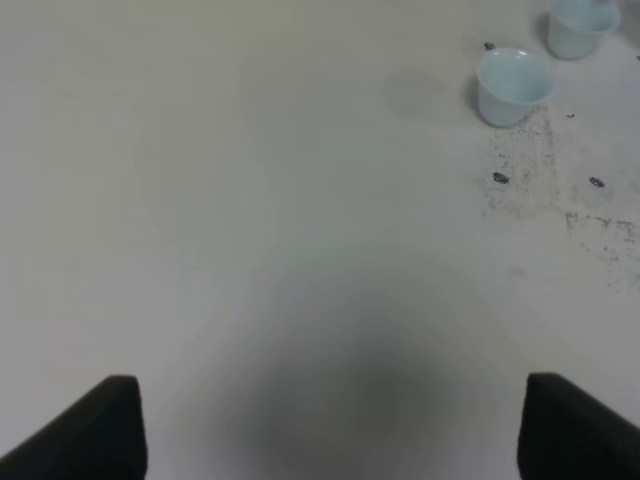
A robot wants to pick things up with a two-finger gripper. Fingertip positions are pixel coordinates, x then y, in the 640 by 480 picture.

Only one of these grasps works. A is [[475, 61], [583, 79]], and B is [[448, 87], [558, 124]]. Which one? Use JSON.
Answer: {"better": "B", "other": "slips"}

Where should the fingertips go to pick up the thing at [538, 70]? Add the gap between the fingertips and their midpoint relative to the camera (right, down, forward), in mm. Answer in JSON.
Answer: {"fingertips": [[454, 85], [554, 121]], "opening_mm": 79, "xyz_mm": [135, -107, 465]}

